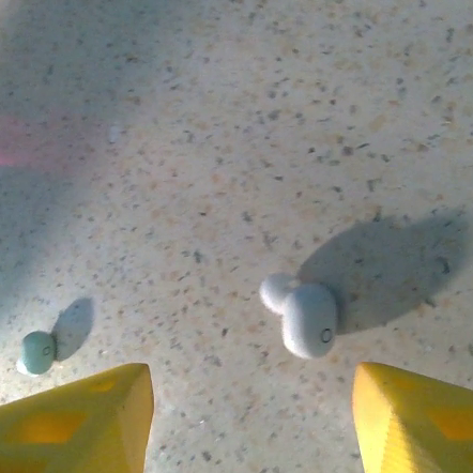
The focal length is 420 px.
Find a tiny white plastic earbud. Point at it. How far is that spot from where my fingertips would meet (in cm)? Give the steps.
Where the fingertips would meet: pixel (251, 384), depth ≈ 9.3 cm
Tiny white plastic earbud: pixel (309, 307), depth ≈ 12.3 cm
Ahead = object depth - fingertip depth = 12.3 - 9.3 = 3.0 cm
Right of the fingertips ≈ 1.7 cm
Down from the fingertips ≈ -1.1 cm
Straight-line distance = √(ahead² + right² + down²) = √(3.0² + 1.7² + (-1.1)²) = 3.6 cm
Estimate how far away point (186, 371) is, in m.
0.161
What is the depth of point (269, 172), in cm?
14.0
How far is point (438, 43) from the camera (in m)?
0.110
